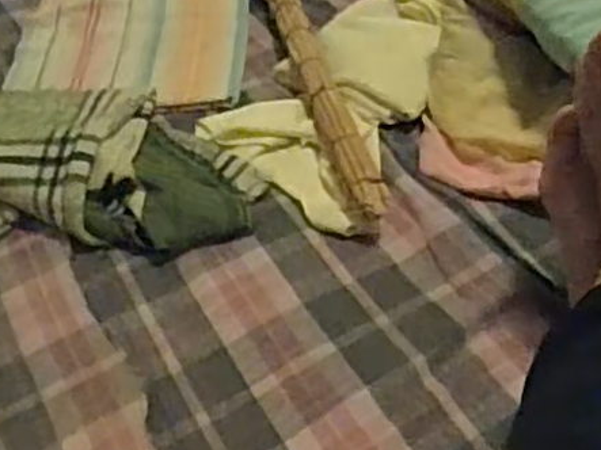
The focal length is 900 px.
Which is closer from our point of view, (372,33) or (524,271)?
(524,271)

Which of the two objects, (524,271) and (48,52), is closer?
(524,271)

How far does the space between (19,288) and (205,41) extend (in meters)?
0.36

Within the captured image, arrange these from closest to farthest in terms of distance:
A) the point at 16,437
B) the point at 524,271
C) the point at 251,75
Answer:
the point at 16,437, the point at 524,271, the point at 251,75

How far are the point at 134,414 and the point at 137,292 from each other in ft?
0.39

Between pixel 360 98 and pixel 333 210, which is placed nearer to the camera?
pixel 333 210

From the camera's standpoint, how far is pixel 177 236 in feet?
2.56

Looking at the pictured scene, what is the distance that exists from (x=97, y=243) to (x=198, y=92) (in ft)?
0.75

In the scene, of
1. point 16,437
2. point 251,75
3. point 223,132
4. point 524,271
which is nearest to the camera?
point 16,437

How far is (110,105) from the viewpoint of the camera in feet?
2.87

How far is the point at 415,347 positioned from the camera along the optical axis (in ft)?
2.24

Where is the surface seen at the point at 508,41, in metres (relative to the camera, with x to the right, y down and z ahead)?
(0.194, -0.172, 0.841)

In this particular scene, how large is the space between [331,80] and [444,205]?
0.658 ft

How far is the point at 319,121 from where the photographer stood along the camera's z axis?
2.825 feet

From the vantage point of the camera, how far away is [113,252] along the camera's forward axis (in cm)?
79.0

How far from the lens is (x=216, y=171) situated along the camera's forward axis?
2.723ft

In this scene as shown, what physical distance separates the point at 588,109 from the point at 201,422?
35.1cm

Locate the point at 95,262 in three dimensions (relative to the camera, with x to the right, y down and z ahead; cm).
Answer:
(-17.7, 3.2, 78.4)

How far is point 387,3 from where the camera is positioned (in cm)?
100.1

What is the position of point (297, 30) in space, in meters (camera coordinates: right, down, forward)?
(-0.003, -0.201, 0.936)

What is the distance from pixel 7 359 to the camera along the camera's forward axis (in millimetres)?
725

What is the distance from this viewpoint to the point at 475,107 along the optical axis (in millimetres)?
842

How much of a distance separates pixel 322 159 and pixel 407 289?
0.17m
